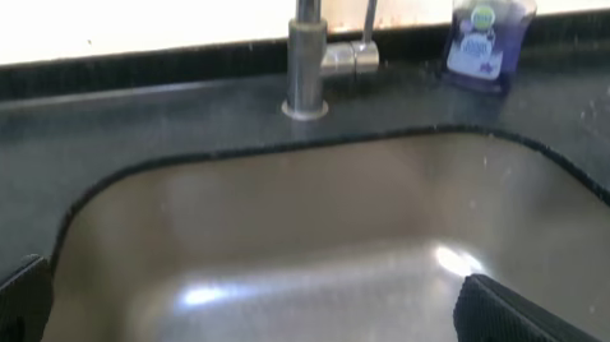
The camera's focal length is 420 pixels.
> Is the gripper's aim off the faucet by no more than 0.03 m?
No
> How far ahead, along the approach direction, is the faucet from the gripper fingers (meters)? Just the number.
0.333
